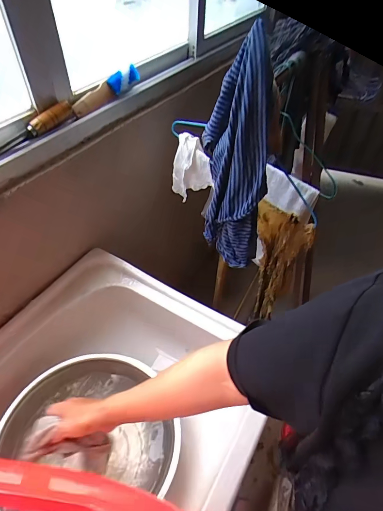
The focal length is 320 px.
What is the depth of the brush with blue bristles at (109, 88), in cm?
75.1
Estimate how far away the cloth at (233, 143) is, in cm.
56.0
